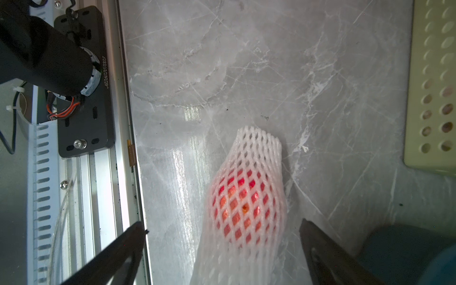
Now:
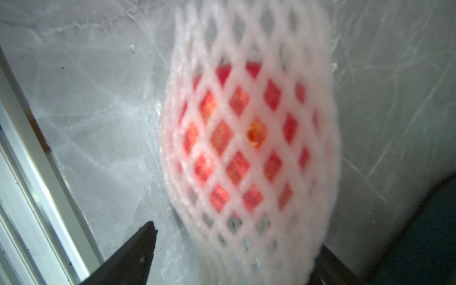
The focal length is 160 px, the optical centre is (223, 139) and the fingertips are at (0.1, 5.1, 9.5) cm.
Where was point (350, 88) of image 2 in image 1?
[315, 162]
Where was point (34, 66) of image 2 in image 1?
[146, 120]
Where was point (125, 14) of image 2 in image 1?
[200, 104]
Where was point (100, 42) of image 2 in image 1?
[183, 115]
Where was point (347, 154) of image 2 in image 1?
[314, 202]
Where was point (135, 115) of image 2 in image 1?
[192, 155]
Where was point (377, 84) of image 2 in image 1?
[331, 163]
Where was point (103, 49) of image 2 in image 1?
[184, 118]
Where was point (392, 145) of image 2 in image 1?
[342, 200]
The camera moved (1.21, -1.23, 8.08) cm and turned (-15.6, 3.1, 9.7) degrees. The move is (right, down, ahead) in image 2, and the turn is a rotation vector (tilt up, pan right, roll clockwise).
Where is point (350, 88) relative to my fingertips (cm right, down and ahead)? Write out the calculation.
In image 1: (315, 162)
Lens distortion: small
With the camera's turn undone = (315, 162) rotated by (15.6, -3.1, -9.7) degrees = (304, 103)
Parallax in x = 304 - 350 = -46 px
Pixels from centre = 304 - 223 = 81 px
Depth = (focal length * move right - pixels from centre * move ahead) / parallax = (160 * 1.21 - 81 * 8.08) / (-46) = (193.6 - 654.48) / (-46) = -460.88 / (-46) = 10.0 cm
Right of the camera ~ 8.0 cm
Down from the camera ~ -3.0 cm
Offset = (right, down, depth) - fingertips = (8.0, -3.0, 10.0) - (0.1, 5.1, 9.5) = (7.9, -8.1, 0.5) cm
Is that point where the fingertips would close? no
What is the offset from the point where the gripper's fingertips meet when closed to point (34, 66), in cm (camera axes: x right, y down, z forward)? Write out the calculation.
In image 1: (146, 120)
Lens distortion: small
With the camera's turn undone = (146, 120) rotated by (15.6, -3.1, -9.7) degrees = (124, 88)
Parallax in x = 124 - 34 = 90 px
Pixels from centre = 124 - 223 = -99 px
Depth = (focal length * move right - pixels from centre * move ahead) / parallax = (160 * 1.21 - (-99) * 8.08) / 90 = (193.6 - (-799.92)) / 90 = 993.52 / 90 = 11.0 cm
Right of the camera ~ -13.0 cm
Down from the camera ~ -4.7 cm
Offset = (right, down, depth) - fingertips = (-13.0, -4.7, 11.0) - (0.1, 5.1, 9.5) = (-13.1, -9.8, 1.5) cm
Is that point where the fingertips would close? no
